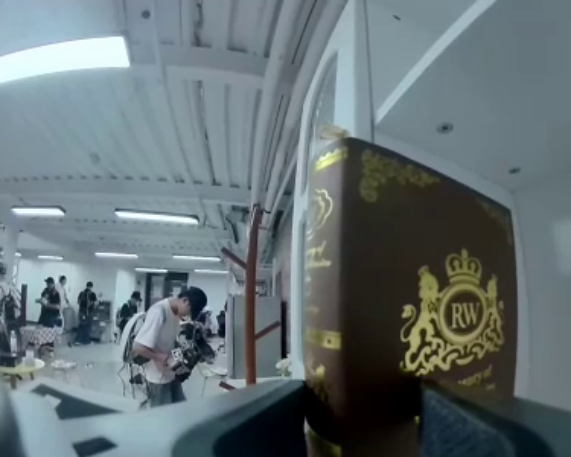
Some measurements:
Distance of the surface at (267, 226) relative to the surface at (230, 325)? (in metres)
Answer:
Around 1.493 metres
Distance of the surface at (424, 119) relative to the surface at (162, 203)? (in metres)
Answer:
Around 3.855 metres
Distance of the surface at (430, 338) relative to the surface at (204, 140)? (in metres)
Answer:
Around 2.638 metres
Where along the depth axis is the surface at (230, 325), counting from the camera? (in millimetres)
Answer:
Around 2300 millimetres
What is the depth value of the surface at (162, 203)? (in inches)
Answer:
Around 137.1 inches
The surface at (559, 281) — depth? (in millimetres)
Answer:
Around 135 millimetres
